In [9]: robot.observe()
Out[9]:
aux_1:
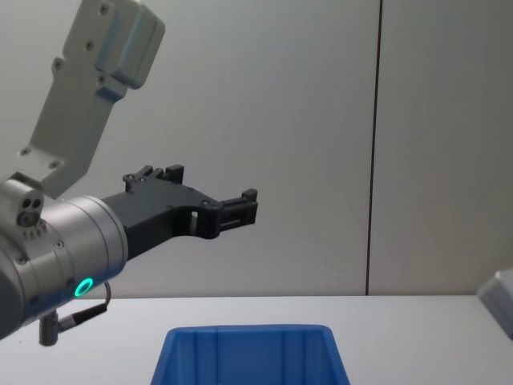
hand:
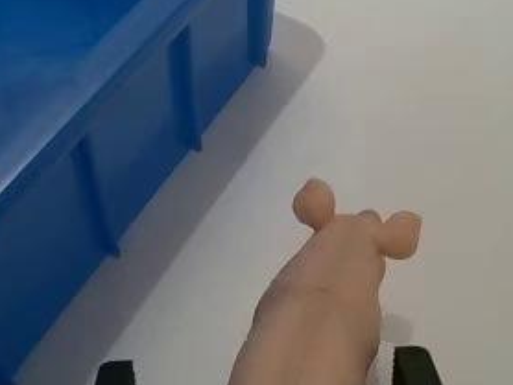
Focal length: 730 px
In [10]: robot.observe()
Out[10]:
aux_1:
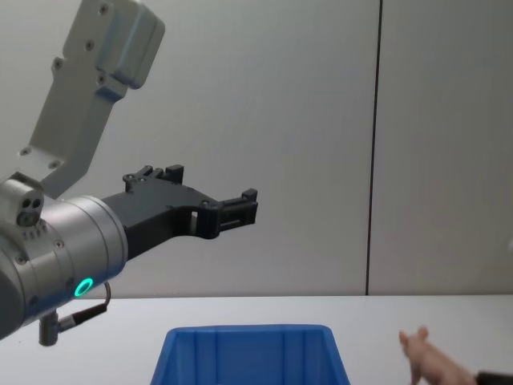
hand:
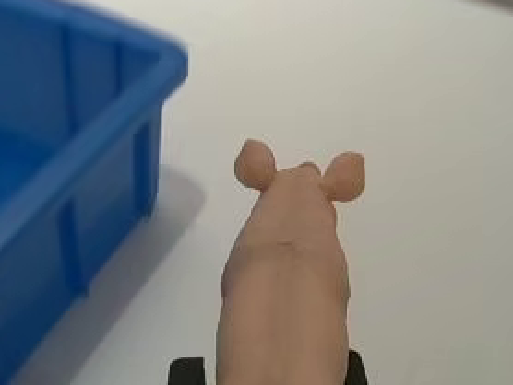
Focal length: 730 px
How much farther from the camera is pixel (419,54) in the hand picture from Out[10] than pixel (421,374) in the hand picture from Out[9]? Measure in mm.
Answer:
257 mm
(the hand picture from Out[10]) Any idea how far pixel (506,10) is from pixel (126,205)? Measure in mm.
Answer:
approximately 306 mm
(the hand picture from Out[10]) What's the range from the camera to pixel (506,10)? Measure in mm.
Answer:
approximately 467 mm
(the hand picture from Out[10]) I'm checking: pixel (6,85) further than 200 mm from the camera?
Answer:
yes
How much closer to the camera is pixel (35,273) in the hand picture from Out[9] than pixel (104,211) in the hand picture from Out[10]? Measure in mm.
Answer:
82 mm
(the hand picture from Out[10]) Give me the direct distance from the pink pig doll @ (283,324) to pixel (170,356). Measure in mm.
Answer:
approximately 117 mm
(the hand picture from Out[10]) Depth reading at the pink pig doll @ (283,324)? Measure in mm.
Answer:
approximately 150 mm
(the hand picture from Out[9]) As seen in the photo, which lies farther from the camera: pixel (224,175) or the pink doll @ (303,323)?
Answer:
pixel (224,175)
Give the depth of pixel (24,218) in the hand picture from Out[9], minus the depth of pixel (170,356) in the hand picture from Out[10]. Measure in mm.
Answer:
-94 mm
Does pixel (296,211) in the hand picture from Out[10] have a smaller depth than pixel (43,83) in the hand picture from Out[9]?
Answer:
yes
